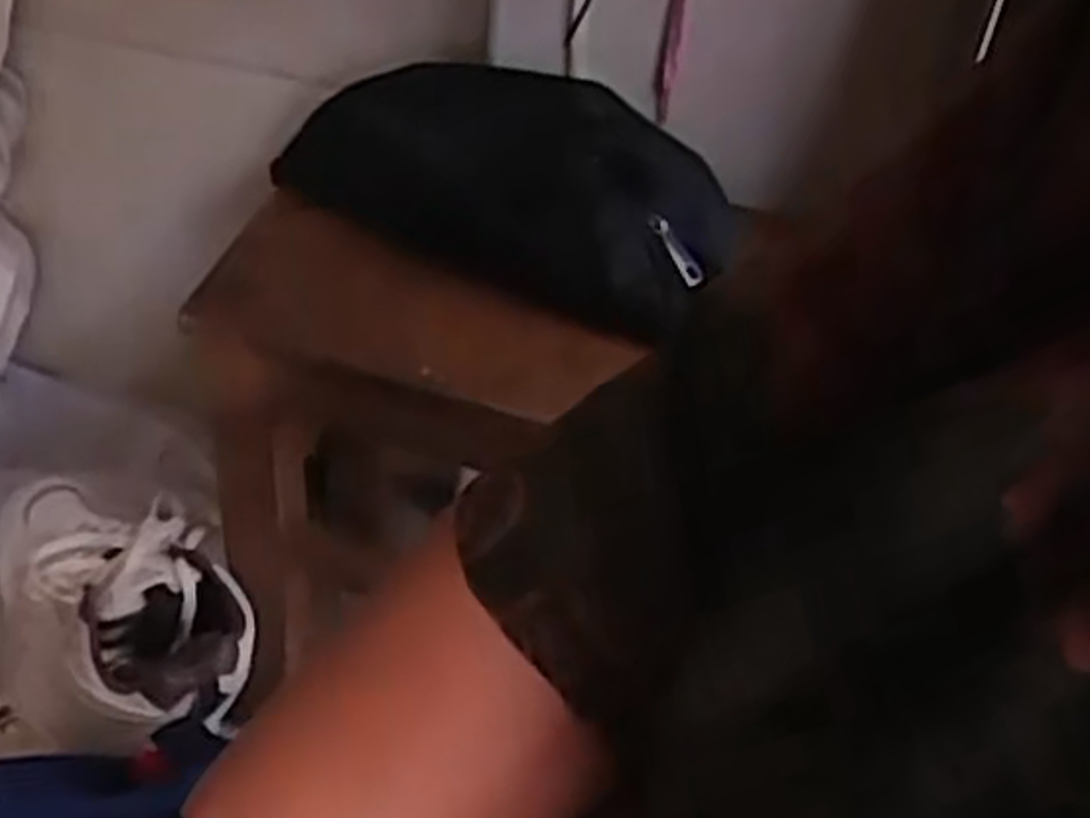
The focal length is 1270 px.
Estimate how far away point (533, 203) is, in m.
0.685
